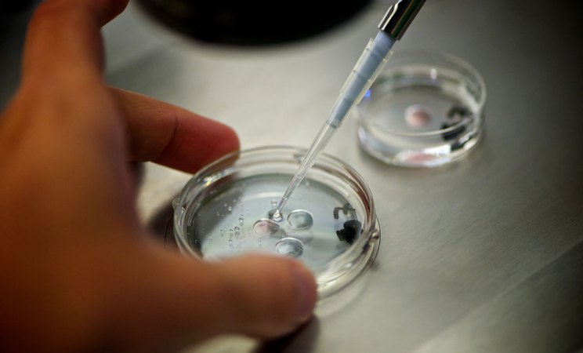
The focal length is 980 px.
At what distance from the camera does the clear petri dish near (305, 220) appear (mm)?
~181 mm.
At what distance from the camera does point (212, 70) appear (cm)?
~22.3 cm.
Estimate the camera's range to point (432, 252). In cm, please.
~17.5 cm.
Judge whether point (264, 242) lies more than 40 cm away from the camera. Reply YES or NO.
NO.
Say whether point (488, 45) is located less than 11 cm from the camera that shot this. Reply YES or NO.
NO.
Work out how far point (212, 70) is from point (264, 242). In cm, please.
~6.0 cm.
